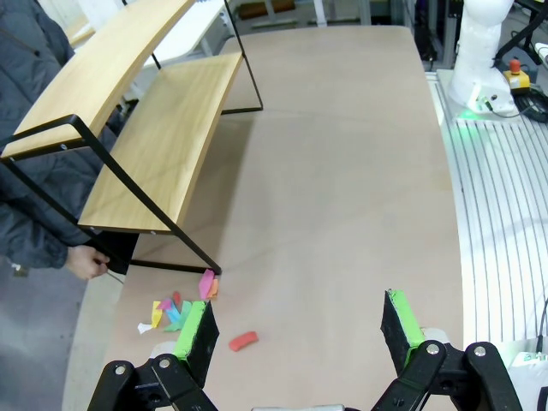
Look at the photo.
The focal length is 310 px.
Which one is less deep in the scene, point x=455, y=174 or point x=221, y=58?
point x=221, y=58
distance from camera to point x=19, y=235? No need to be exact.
about 51 centimeters
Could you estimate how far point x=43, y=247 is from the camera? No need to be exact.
about 57 centimeters
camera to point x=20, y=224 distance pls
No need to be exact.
about 52 centimeters
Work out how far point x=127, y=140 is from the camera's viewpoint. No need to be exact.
about 51 centimeters
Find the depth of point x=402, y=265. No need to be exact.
about 45 centimeters
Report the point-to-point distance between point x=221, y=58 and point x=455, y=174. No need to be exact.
about 60 centimeters
